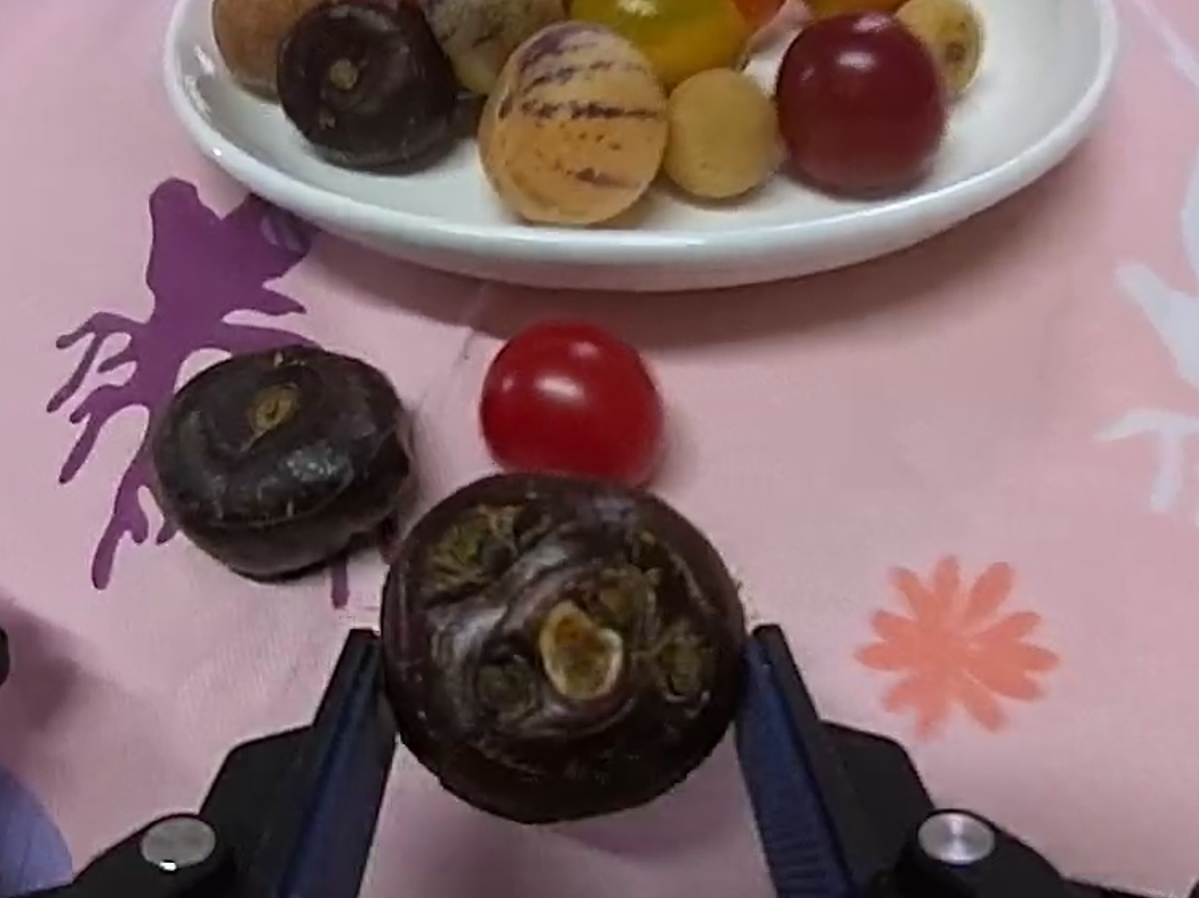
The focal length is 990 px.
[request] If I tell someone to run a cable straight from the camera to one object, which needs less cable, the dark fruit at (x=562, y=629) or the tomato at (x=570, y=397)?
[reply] The dark fruit.
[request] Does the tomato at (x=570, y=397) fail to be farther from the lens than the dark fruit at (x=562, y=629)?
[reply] No.
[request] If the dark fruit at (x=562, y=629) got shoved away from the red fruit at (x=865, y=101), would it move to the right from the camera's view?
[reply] No.
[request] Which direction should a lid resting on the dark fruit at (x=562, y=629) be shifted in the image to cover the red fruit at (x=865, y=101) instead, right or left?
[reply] Right.
